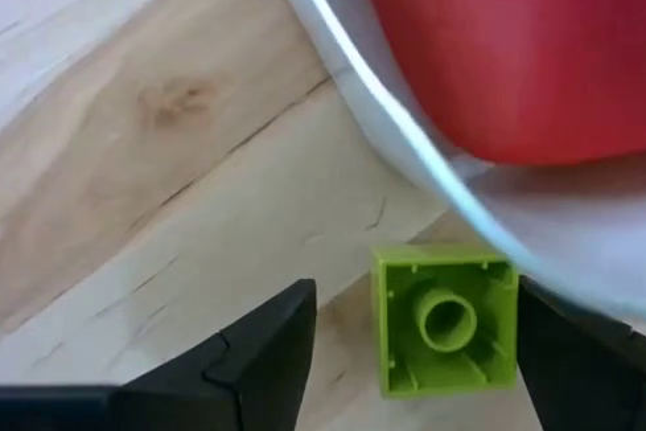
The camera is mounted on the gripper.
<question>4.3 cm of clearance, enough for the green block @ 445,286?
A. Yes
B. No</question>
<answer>A.</answer>
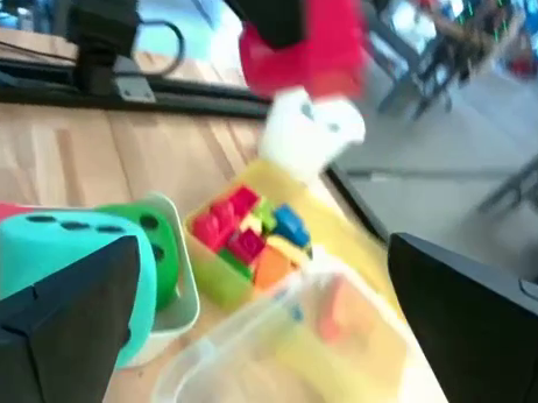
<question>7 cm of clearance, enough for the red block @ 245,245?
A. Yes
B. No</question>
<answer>A.</answer>
